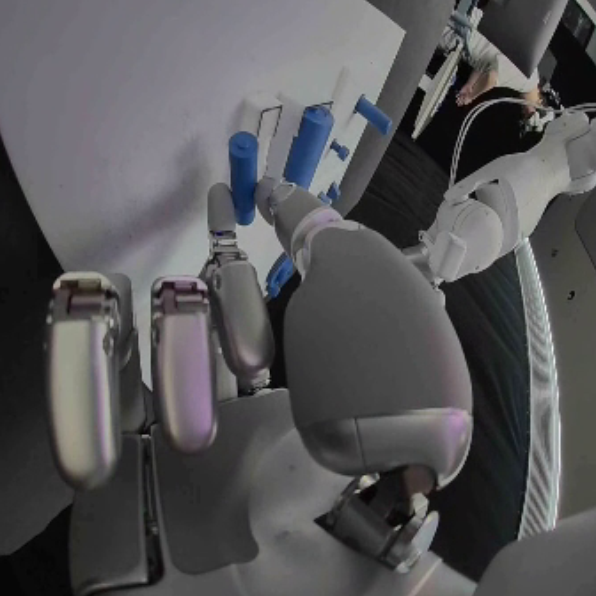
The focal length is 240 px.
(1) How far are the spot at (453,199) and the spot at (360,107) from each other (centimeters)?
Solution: Approximately 18.8 centimeters
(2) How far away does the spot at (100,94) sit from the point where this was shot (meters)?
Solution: Approximately 0.048 meters
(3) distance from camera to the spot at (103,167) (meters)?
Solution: Approximately 0.065 meters
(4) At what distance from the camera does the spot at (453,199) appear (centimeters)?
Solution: Approximately 29.8 centimeters
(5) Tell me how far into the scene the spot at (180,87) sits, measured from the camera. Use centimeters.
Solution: Approximately 7.2 centimeters
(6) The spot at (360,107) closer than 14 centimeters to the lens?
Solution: No
